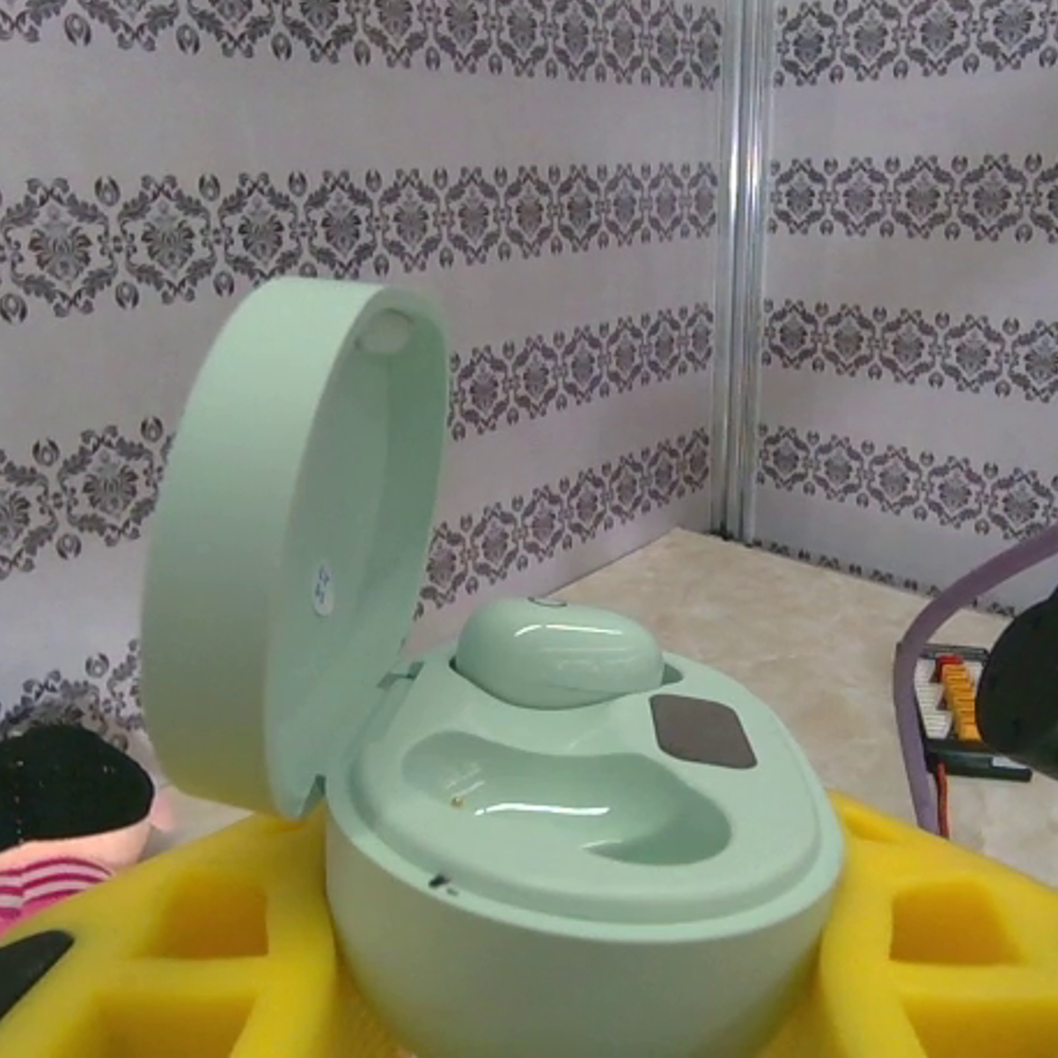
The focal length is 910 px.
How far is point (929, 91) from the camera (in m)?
0.777
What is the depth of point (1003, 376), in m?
0.804
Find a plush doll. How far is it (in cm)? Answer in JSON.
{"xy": [26, 820], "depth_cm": 44.6}
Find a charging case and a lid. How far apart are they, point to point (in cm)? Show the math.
Charging case: at (598, 878), depth ≈ 6.5 cm
Lid: at (285, 559), depth ≈ 6.6 cm
Offset in the image plane ≈ 3.2 cm
Depth offset = 6.6 − 6.5 = 0.1 cm
Straight-line distance = √(offset in the image plane² + depth offset²) = √(3.2² + 0.1²) = 3.2 cm
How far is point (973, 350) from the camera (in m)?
0.815
